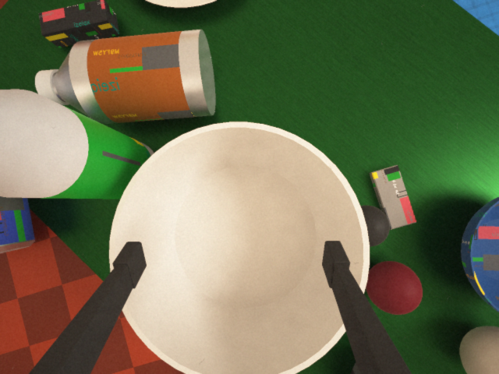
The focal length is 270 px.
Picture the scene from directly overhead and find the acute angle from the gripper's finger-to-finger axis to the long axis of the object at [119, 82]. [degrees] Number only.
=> 3
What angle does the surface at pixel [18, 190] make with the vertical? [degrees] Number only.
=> 24
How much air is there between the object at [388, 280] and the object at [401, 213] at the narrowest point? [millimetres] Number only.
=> 28
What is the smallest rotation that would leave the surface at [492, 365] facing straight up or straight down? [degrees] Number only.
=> 51
